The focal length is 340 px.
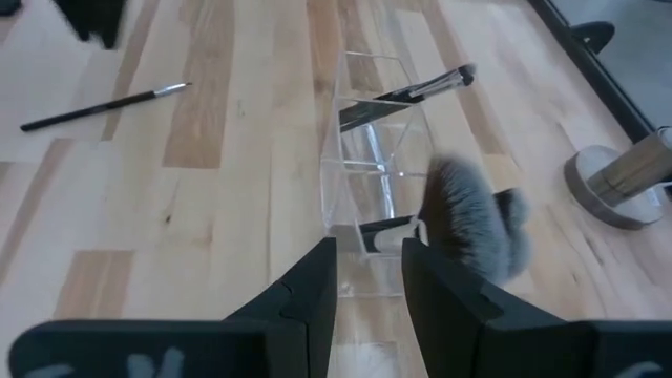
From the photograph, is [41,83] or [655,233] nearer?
[41,83]

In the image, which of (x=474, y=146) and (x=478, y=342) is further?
(x=474, y=146)

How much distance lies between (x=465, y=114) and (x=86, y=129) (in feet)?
1.24

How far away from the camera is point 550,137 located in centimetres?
39.9

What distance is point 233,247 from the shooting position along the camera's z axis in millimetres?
256

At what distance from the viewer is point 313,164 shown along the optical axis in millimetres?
312

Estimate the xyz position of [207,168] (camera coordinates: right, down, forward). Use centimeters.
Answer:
(-11.0, -1.9, 28.9)

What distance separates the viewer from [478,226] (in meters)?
0.14

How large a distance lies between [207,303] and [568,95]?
0.50 m

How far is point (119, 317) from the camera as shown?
216 mm

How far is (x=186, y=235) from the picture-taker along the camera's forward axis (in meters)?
0.25

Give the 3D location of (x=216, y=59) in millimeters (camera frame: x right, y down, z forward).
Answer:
(-129, -141, 364)

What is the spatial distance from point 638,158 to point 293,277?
385mm

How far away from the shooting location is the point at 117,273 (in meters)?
0.23

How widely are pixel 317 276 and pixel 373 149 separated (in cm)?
26.7

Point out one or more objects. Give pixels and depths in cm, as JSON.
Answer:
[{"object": "holder", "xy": [374, 158], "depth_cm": 32.9}, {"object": "loose brush", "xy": [105, 105], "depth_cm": 30.3}]

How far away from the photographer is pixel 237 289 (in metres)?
0.24

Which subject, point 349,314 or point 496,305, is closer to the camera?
point 496,305
